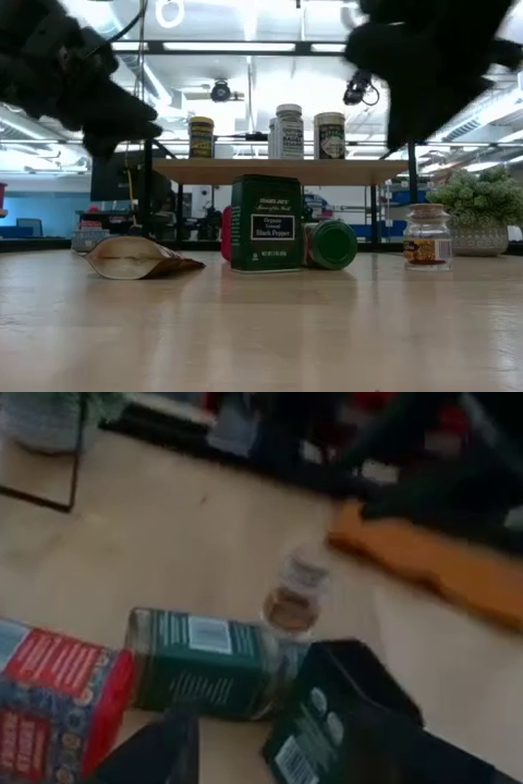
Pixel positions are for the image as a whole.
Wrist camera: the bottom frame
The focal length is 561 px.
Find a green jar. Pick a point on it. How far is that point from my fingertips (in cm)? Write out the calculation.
Where the fingertips would meet: at (275, 724), depth ~ 11.0 cm
Green jar: at (206, 662), depth ~ 29.3 cm
Forward = object depth - fingertip depth = 29.3 - 11.0 = 18.3 cm
Right of the fingertips ~ -1.9 cm
Down from the fingertips ~ -0.1 cm
Straight-line distance = sqrt(forward**2 + right**2 + down**2) = sqrt(18.3**2 + (-1.9)**2 + (-0.1)**2) = 18.4 cm
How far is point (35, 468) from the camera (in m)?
0.512
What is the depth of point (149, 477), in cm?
56.4
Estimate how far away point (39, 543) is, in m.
0.414
